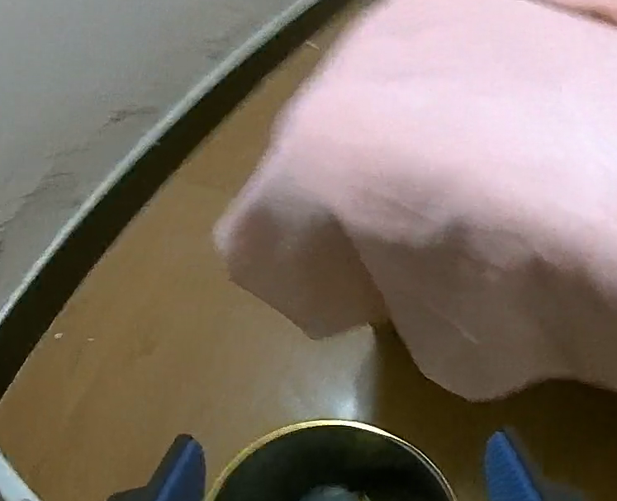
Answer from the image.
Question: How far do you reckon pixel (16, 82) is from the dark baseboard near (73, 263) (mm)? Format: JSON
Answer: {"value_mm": 390}

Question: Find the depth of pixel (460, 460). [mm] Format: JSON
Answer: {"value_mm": 639}

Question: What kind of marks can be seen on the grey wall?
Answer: Faint, darker scuffs or rough patches

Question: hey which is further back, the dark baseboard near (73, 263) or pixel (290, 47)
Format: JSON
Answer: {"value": "pixel (290, 47)"}

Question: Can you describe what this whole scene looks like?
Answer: This is a tilted, slightly blurry indoor view looking down at a shiny brown floor. A grey wall with a dark strip along its base runs across the upper left, and pink fabric drapes down from the upper right. At the bottom edge are a dark round object with a gold-coloured rim and two blue and dark tips, one on each side.

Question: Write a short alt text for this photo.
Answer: A pink cloth hangs over a brown floor near a grey wall, with a round gold-rimmed object at the bottom edge.

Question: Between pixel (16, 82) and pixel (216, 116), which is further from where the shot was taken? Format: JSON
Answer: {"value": "pixel (216, 116)"}

